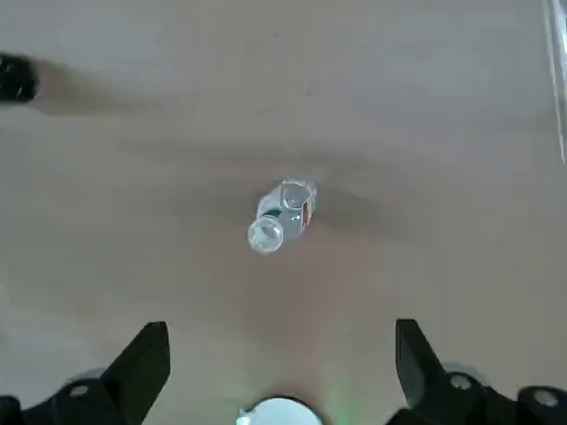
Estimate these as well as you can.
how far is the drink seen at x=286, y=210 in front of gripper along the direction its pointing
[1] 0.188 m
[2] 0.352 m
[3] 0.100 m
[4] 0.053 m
2
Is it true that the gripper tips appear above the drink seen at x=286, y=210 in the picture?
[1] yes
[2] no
2
